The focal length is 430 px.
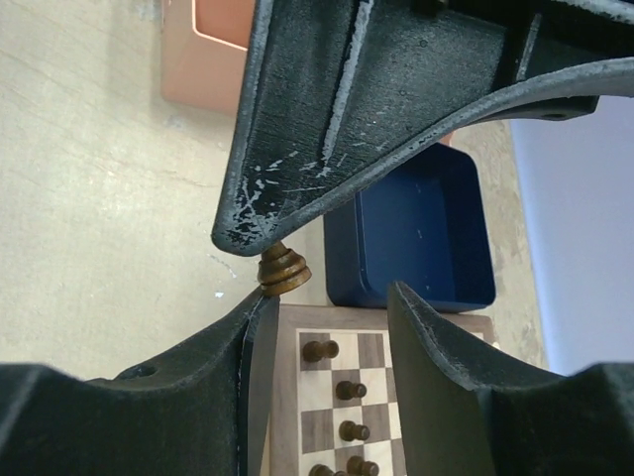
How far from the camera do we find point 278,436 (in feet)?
1.051

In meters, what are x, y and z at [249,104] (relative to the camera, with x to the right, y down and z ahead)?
(-0.016, -0.033, 0.106)

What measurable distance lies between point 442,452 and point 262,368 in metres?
0.054

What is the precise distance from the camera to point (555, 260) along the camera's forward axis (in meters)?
0.623

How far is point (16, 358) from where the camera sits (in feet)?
0.888

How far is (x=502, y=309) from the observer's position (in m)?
0.551

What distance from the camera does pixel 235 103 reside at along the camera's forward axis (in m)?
0.389

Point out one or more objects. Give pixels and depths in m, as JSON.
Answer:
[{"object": "dark blue tray", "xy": [414, 233], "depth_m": 0.498}, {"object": "board", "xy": [317, 389], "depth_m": 0.348}]

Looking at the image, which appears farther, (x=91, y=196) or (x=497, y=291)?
(x=497, y=291)

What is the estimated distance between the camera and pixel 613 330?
54.1cm

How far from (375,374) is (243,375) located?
0.315 m

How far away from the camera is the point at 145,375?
0.070 metres

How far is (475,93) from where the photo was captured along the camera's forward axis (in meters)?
0.105

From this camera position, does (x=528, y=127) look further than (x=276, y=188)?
Yes

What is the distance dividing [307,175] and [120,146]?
283 millimetres

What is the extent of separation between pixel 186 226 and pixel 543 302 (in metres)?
0.523

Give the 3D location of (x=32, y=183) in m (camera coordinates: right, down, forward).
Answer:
(-0.196, -0.037, 0.304)
